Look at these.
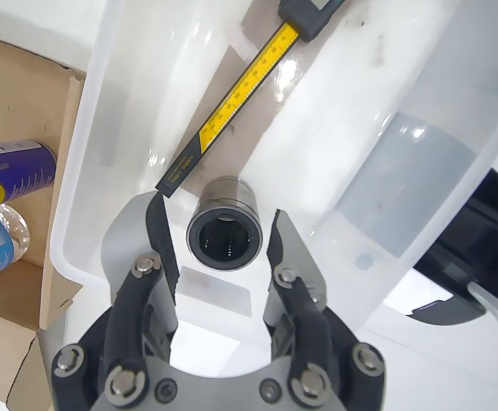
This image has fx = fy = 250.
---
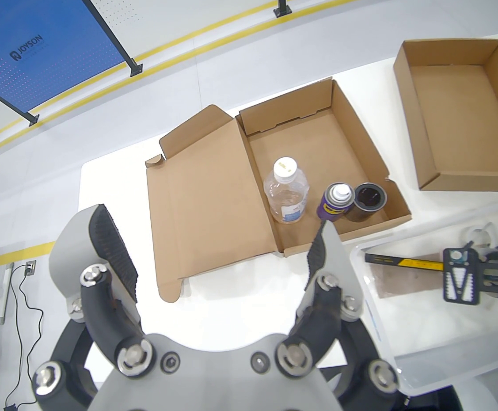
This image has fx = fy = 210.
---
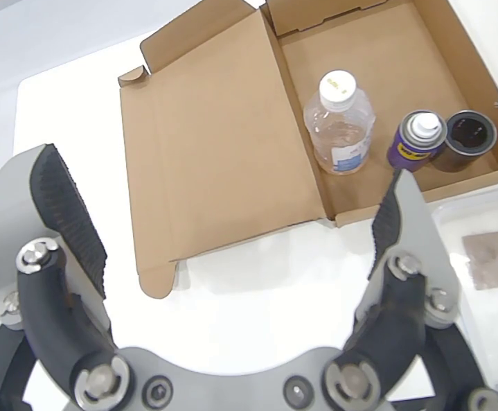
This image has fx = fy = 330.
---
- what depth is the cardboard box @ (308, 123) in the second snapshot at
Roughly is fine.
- 0.51m.
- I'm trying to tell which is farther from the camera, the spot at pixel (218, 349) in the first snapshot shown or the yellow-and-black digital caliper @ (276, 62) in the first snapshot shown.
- The spot at pixel (218, 349) in the first snapshot shown.
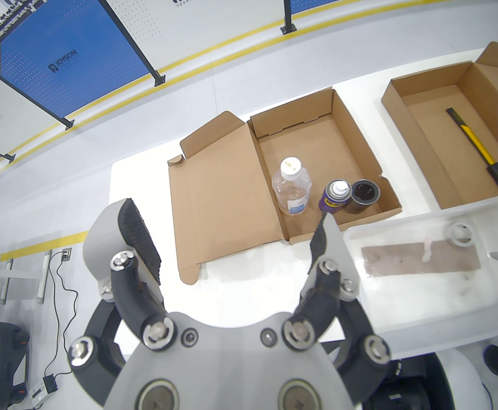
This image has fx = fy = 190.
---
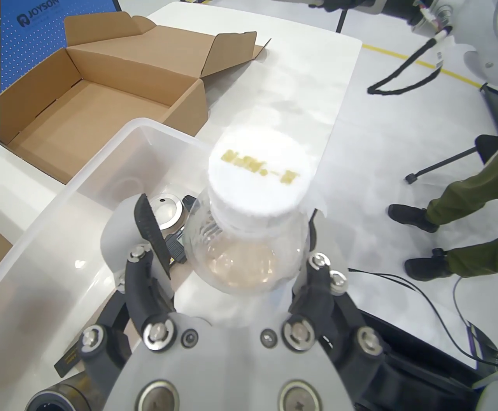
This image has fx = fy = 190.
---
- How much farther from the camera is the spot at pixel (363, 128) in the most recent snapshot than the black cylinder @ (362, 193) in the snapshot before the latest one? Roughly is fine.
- 0.96m.
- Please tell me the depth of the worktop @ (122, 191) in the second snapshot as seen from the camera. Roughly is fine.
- 0.54m.
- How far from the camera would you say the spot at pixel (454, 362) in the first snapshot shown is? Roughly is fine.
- 1.27m.
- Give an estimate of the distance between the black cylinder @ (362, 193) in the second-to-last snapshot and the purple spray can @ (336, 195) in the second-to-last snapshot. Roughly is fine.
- 0.07m.
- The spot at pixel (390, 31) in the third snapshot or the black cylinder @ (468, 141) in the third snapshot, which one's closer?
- The black cylinder @ (468, 141) in the third snapshot.
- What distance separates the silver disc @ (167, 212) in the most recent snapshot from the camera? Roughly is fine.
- 0.24m.
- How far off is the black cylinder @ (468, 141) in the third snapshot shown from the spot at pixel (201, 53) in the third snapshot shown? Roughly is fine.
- 0.37m.
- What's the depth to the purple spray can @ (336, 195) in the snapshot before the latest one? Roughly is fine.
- 0.32m.
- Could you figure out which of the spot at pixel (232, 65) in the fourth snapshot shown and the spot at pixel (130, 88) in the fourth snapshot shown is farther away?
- The spot at pixel (130, 88) in the fourth snapshot shown.
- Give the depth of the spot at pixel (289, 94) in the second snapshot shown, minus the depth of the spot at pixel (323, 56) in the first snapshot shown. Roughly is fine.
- 0.27m.
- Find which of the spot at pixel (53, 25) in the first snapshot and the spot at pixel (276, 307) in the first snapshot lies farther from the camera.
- The spot at pixel (53, 25) in the first snapshot.
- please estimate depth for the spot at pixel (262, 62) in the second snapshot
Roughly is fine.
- 1.72m.
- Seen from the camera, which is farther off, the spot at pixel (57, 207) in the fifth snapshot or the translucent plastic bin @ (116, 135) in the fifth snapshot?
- The translucent plastic bin @ (116, 135) in the fifth snapshot.
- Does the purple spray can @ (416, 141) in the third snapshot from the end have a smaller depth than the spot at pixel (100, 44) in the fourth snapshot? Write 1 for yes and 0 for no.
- 1
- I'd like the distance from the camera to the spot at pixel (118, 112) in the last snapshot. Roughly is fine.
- 0.33m.
